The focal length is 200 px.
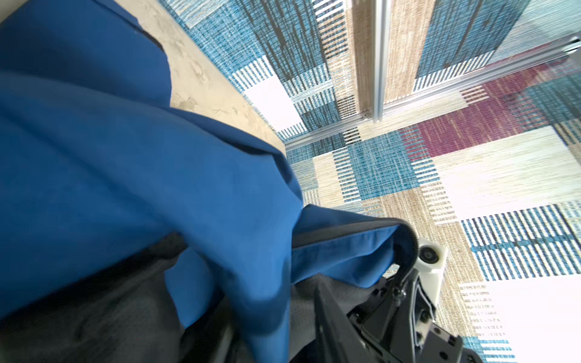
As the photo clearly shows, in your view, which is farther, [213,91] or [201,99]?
[213,91]

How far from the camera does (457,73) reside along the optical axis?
2.226 ft

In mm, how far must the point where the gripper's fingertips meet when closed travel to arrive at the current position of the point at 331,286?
108

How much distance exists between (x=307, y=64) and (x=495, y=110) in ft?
2.078

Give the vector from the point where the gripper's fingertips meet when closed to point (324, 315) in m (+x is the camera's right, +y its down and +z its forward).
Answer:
(0.018, -0.001, -0.017)

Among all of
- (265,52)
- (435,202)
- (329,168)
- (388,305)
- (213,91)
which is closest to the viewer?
(388,305)

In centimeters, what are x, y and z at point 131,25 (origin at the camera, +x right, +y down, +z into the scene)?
(-18.5, -17.6, 25.5)

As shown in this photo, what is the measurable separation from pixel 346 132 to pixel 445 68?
35.6cm

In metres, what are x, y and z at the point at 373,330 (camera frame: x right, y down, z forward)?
(0.091, 0.139, 0.196)

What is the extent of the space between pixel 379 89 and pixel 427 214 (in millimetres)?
406

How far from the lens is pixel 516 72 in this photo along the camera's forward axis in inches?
26.12

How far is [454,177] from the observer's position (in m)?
0.653

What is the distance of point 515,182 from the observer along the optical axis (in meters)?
0.589

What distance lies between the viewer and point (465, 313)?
1.844 feet

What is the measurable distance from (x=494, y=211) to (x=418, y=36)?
0.513 meters

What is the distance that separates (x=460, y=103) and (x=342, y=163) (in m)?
0.436

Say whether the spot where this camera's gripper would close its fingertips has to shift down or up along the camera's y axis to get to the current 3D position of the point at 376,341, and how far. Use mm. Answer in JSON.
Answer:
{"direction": "down", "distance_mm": 96}

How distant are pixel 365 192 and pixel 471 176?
312 mm

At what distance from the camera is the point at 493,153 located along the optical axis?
630mm

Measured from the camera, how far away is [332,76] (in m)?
0.633

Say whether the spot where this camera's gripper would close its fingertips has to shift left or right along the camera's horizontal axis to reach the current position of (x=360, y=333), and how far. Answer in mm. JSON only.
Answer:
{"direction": "right", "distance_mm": 83}

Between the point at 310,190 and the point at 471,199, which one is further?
the point at 310,190

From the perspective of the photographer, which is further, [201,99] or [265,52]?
[265,52]

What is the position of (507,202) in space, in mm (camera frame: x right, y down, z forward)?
(656, 72, 586)

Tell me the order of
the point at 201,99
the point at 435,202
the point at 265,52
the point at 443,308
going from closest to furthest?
the point at 201,99
the point at 265,52
the point at 443,308
the point at 435,202

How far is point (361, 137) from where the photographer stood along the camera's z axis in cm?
81.8

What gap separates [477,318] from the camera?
0.551 m
